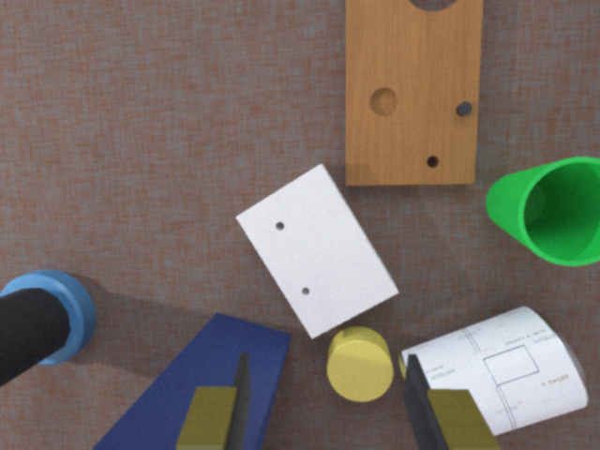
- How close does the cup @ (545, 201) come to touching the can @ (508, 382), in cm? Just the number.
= 4.8
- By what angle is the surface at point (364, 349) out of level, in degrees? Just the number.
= 0
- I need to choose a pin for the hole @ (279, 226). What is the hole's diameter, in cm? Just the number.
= 0.7
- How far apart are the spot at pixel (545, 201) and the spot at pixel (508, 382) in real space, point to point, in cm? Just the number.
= 14.2
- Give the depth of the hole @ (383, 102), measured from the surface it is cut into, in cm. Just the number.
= 0.4
